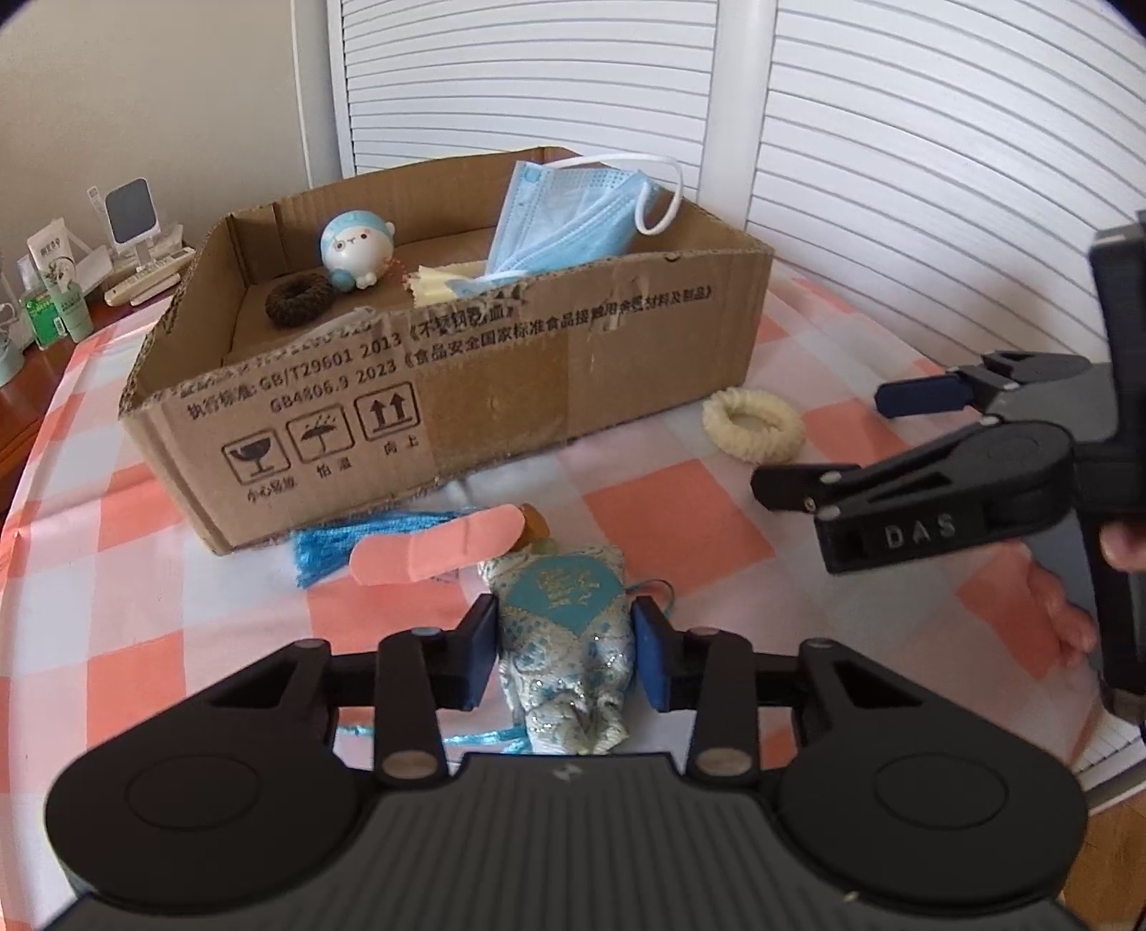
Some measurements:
Seen from the camera, does reaching the blue tassel from its right put the hand between the blue face mask and the blue tassel?
Answer:
yes
If you push the brown scrunchie toward the centre of the photo, on which side of it are you, right or left?
Answer:
left
Does moving the round plush toy at pixel column 359, row 248 rightward, as the camera sees it, eat into the gap between it and the blue-and-silver brocade sachet at pixel column 566, row 631?
Answer:
yes
If a divider were set up midway between the blue face mask and the round plush toy at pixel column 359, row 248, which compartment would the blue face mask end up in, from the camera's view: left or right?
Answer:
right
To pass between the blue tassel and the blue-and-silver brocade sachet at pixel column 566, row 631 without going around either, which side of the blue tassel should the fingers skim past, left or right?
Answer:
right
Which fits the blank to make this true, farther from or closer to: 'the blue-and-silver brocade sachet at pixel column 566, row 631 is ___ the camera than the brown scrunchie'?
Answer:
closer to
